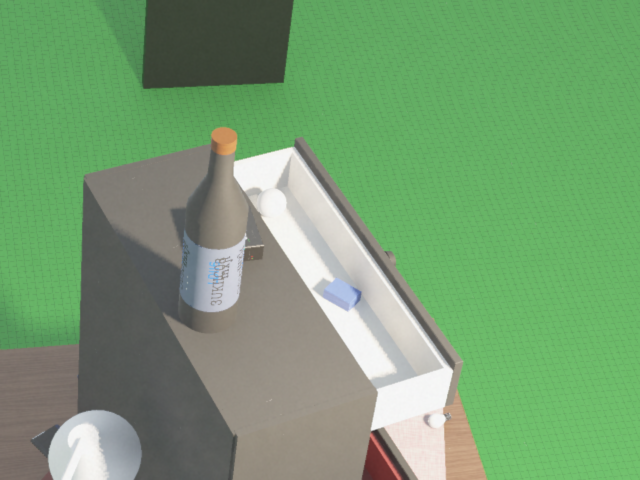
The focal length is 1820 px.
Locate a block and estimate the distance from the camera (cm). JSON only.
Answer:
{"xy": [342, 294], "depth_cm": 250.7}

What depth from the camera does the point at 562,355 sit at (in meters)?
4.17

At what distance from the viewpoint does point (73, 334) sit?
13.305 ft

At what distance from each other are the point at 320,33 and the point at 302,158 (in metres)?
2.36

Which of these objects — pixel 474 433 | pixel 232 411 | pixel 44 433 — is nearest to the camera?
pixel 232 411

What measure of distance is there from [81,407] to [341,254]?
529 millimetres

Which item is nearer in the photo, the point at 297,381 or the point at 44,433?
the point at 297,381

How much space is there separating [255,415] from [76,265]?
6.710ft

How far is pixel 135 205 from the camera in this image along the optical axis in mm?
2475

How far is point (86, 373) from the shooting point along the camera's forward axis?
274.1 centimetres

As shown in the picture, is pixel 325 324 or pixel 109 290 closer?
pixel 325 324

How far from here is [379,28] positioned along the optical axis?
4.99 m

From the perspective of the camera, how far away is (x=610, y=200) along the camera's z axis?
4580 mm

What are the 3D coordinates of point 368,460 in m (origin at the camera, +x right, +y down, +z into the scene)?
(0.072, 0.326, 2.684)

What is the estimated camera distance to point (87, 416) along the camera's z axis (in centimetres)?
242.9

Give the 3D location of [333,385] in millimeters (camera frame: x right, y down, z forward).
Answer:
(17, 182, 2279)

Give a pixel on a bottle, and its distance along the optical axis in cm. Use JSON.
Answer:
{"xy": [214, 242], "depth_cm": 220.8}

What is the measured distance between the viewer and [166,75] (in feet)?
15.33

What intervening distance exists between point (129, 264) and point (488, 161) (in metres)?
2.34
